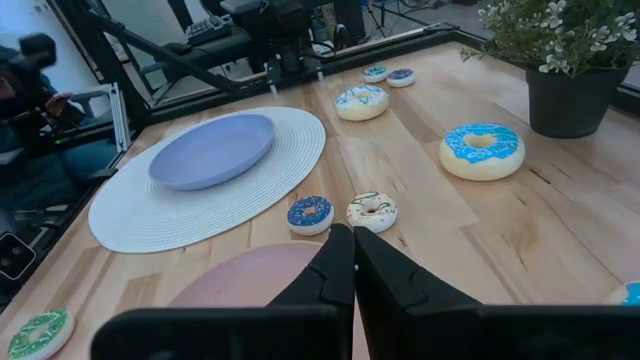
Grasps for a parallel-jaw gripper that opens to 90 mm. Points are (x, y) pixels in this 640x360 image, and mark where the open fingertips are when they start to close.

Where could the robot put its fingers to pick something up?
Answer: [[342, 215], [406, 215]]

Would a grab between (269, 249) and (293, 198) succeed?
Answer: No

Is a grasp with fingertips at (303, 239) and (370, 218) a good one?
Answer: No

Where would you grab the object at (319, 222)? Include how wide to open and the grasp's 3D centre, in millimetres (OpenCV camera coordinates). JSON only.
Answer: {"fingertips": [[280, 229], [343, 208]], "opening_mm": 68, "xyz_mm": [-9, 38, 336]}

